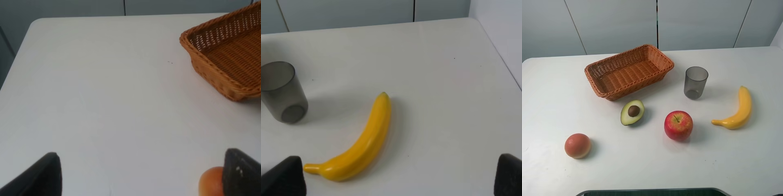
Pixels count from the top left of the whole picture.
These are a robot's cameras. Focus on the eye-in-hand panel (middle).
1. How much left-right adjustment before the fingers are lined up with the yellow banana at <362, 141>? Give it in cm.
4.8 to the left
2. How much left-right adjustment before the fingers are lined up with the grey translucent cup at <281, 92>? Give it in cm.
17.6 to the left
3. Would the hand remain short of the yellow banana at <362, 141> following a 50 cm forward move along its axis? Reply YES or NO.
NO
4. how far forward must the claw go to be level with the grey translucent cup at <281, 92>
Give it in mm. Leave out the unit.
270
